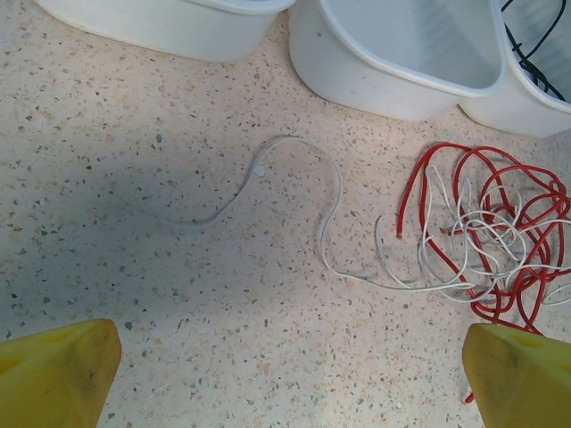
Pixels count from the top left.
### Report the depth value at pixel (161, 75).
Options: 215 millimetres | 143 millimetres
215 millimetres

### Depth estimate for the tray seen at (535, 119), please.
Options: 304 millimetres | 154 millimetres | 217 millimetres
304 millimetres

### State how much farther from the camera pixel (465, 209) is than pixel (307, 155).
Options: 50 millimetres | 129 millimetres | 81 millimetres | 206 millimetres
50 millimetres

